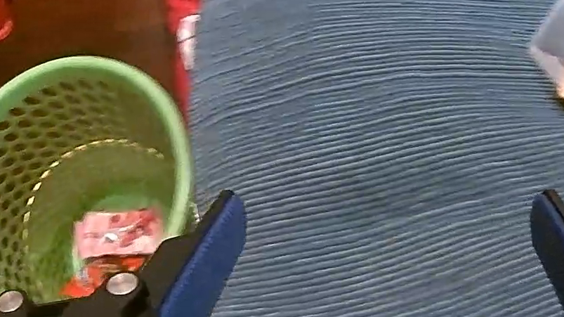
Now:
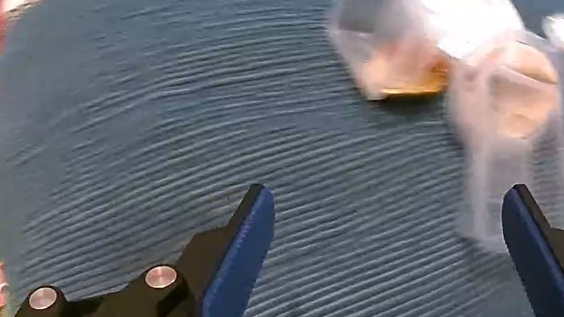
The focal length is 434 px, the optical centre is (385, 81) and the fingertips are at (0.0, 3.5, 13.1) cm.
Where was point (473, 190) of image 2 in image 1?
out of view
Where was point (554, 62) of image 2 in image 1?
out of view
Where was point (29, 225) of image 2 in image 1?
[257, 167]
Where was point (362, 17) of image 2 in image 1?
[559, 44]
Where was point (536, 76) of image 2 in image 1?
out of view
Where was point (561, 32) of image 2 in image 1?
out of view
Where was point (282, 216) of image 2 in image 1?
[511, 181]
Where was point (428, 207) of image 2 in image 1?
out of view
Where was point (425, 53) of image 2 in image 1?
out of view
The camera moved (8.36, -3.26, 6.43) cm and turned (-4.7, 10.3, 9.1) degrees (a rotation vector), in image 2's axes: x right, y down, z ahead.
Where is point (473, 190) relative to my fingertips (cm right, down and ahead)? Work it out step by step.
In image 1: out of view, so can't triangulate
Depth ≈ 21.6 cm
Right of the camera ≈ 4.6 cm
Down from the camera ≈ 5.6 cm
Offset = (right, down, depth) - fingertips = (4.6, 5.6, 21.6) - (0.0, 3.5, 13.1) = (4.6, 2.1, 8.5) cm
Between the fingers? no
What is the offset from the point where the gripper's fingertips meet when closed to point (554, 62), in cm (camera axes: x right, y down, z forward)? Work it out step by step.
In image 1: out of view, so can't triangulate
Depth ≈ 23.2 cm
Right of the camera ≈ 9.6 cm
Down from the camera ≈ -1.1 cm
Offset = (right, down, depth) - fingertips = (9.6, -1.1, 23.2) - (0.0, 3.5, 13.1) = (9.6, -4.6, 10.1) cm
Between the fingers? no
